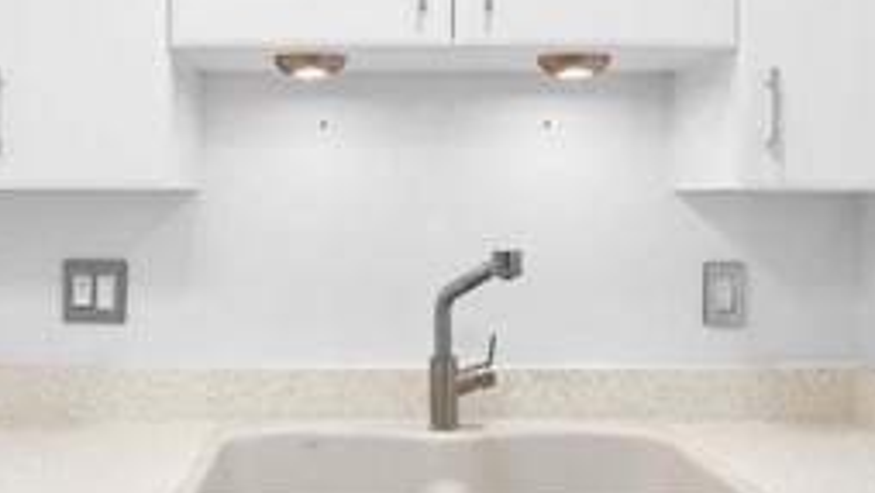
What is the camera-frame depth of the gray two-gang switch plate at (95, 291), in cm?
227.5
